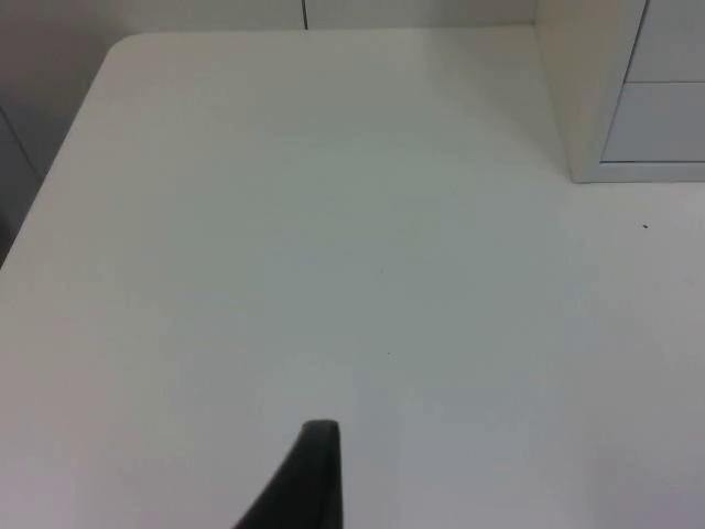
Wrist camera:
closer to viewer point column 203, row 313 vs point column 609, row 432:
point column 609, row 432
point column 416, row 359 observed depth:
0.467m
depth to point column 257, row 330:
0.490m
point column 114, row 414 depth (from camera):
0.450m
